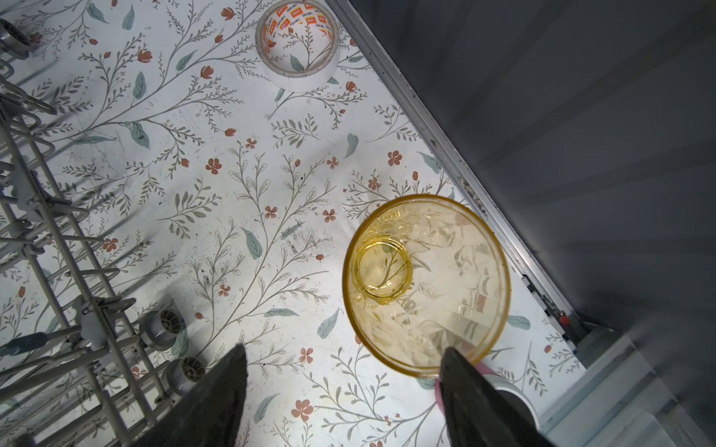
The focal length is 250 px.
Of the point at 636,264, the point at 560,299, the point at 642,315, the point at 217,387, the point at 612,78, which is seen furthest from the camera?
the point at 560,299

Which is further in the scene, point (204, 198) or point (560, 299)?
point (560, 299)

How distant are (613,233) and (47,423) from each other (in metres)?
0.53

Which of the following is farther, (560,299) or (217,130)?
(560,299)

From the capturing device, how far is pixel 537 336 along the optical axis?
0.829ft

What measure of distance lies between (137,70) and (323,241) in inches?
10.99

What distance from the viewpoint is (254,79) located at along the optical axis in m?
0.29

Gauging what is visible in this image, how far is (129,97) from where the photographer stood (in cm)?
28.1

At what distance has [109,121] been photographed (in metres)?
0.28

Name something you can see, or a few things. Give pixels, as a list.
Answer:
- yellowish patterned glass (426, 286)

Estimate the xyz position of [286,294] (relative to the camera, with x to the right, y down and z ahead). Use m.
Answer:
(-0.059, 0.073, 0.256)

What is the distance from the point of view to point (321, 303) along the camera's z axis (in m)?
0.26

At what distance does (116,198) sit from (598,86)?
42.2cm

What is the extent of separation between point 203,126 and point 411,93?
26.0 centimetres

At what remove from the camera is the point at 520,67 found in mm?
197

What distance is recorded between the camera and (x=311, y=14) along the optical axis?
28.4 cm

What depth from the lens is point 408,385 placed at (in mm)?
246

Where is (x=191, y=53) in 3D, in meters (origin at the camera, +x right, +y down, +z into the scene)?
(-0.176, -0.178, 0.289)
